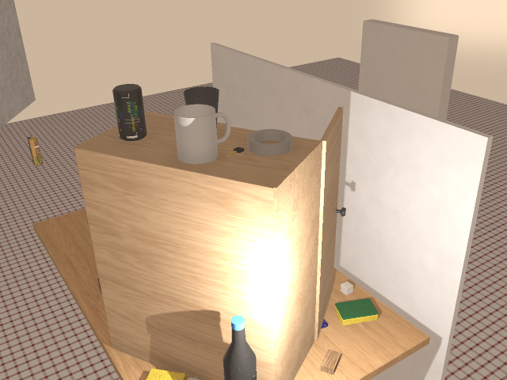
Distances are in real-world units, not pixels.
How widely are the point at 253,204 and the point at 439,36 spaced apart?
69.49 inches

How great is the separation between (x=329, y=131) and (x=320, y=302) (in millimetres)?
494

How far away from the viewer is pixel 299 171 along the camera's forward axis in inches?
44.75

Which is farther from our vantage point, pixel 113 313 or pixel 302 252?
pixel 113 313

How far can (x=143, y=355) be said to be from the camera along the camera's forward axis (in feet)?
4.805

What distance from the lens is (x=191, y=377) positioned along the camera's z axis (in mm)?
1411

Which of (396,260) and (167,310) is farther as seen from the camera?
(396,260)

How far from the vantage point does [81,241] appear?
2029 millimetres

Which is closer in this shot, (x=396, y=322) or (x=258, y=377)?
(x=258, y=377)

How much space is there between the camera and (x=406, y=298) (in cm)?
169.4

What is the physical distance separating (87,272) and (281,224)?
1.006 metres

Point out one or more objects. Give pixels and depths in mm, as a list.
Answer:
- mug [198,133]: 1109 mm
- bottle [239,355]: 1187 mm

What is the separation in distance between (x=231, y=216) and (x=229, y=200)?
37mm

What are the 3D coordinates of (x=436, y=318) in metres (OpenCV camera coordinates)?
(0.552, 0.388, 1.605)

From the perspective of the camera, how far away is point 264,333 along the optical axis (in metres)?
1.216

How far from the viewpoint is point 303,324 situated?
4.541 feet

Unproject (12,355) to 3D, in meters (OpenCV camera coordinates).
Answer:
(-1.135, 0.781, 2.507)

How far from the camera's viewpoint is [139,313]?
4.575 ft
